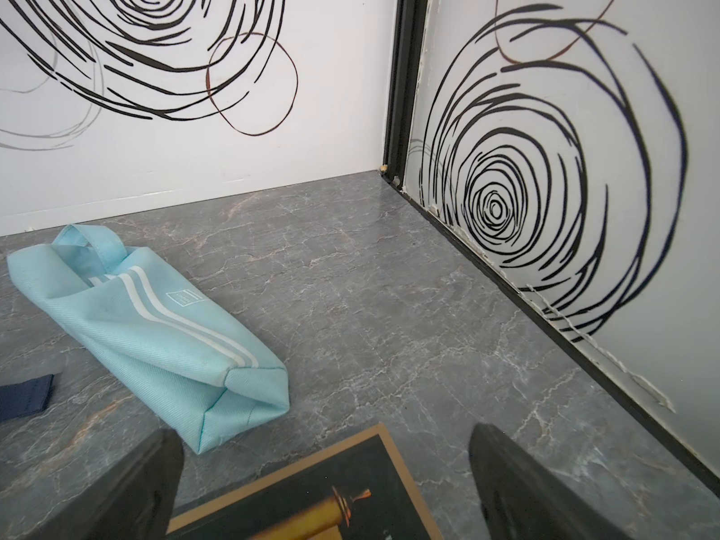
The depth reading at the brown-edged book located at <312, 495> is 15.6 cm.
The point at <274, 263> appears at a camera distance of 31.2 cm.
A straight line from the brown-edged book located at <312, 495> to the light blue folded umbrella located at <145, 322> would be 13.5 cm long.
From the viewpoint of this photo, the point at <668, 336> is 24.5 cm away.
